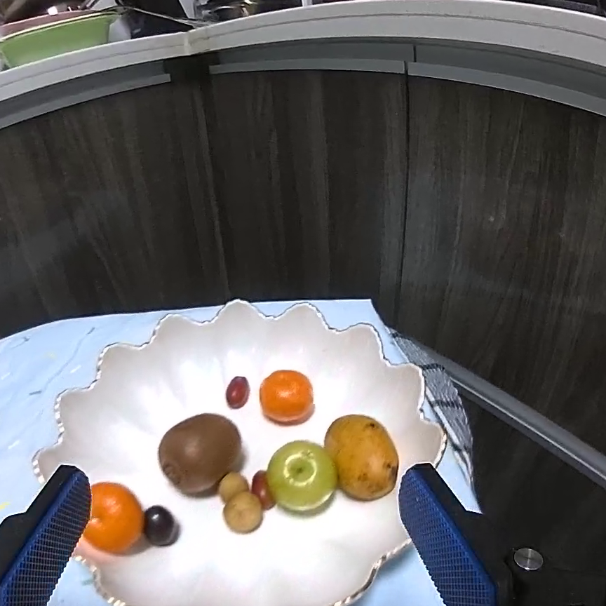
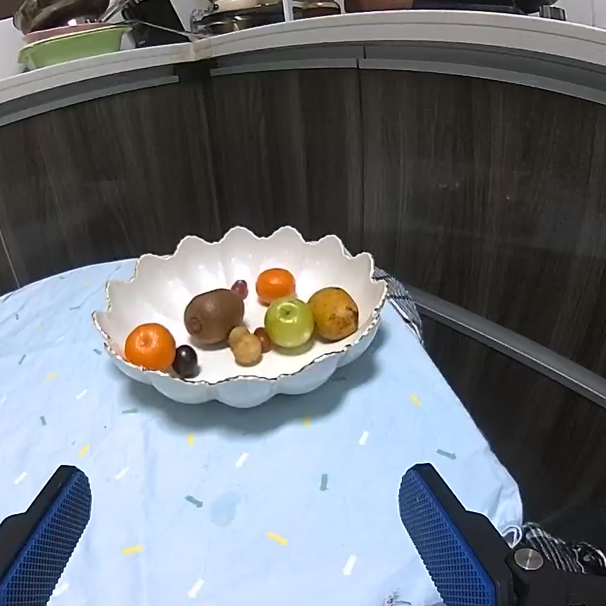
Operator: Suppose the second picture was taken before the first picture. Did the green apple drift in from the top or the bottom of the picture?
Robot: the top
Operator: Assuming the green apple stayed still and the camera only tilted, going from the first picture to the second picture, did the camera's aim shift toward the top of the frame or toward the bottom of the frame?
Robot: toward the bottom of the frame
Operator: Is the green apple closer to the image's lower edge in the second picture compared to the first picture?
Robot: no
